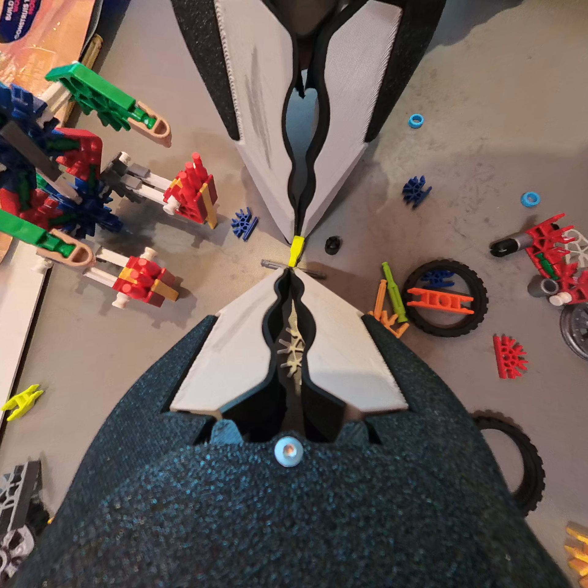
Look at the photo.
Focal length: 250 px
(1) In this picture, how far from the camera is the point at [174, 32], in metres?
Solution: About 0.202 m.
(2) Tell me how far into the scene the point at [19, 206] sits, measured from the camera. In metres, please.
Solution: About 0.105 m from the camera.
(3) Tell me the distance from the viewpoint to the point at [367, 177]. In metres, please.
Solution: Around 0.167 m.
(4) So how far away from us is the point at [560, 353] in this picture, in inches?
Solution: Somewhere near 5.5 in.
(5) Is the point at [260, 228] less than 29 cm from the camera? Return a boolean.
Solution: true
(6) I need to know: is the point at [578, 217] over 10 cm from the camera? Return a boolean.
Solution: true
